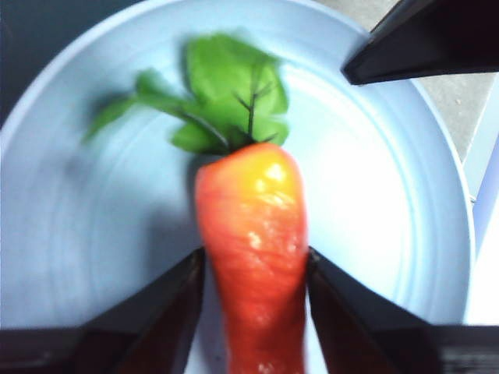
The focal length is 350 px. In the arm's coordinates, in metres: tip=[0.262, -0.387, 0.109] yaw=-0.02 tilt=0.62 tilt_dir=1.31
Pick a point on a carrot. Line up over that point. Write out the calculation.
Carrot: at (250, 206)
Where the gripper would land: (255, 259)
Gap right in the picture ≈ -0.004 m
Gap up in the picture ≈ 0.017 m
Picture right, in the arm's axes = (cos(yaw), sin(yaw)) = (cos(-0.02), sin(-0.02)) = (1.000, -0.020)
Picture up, in the arm's axes = (-sin(yaw), cos(yaw)) = (0.020, 1.000)
Move = gap right × picture right + gap up × picture up = -0.004 × (1.000, -0.020) + 0.017 × (0.020, 1.000) = (-0.004, 0.017) m
Target = tip + move = (0.262, -0.387) + (-0.004, 0.017) = (0.258, -0.370) m
Length of the move = √((-0.004)² + 0.017²) = 0.017 m
Lined up before the move (within 0.02 m)? 0.017 < 0.02, so yes
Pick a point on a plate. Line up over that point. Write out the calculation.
Plate: at (97, 216)
Where the gripper would land: (255, 259)
Gap right in the picture ≈ -0.062 m
Gap up in the picture ≈ 0.019 m
Picture right, in the arm's axes = (cos(yaw), sin(yaw)) = (cos(-0.02), sin(-0.02)) = (1.000, -0.020)
Picture up, in the arm's axes = (-sin(yaw), cos(yaw)) = (0.020, 1.000)
Move = gap right × picture right + gap up × picture up = -0.062 × (1.000, -0.020) + 0.019 × (0.020, 1.000) = (-0.062, 0.020) m
Target = tip + move = (0.262, -0.387) + (-0.062, 0.020) = (0.200, -0.367) m
Length of the move = √((-0.062)² + 0.020²) = 0.065 m
Lined up before the move (within 0.02 m)? 0.065 ≥ 0.02, so no
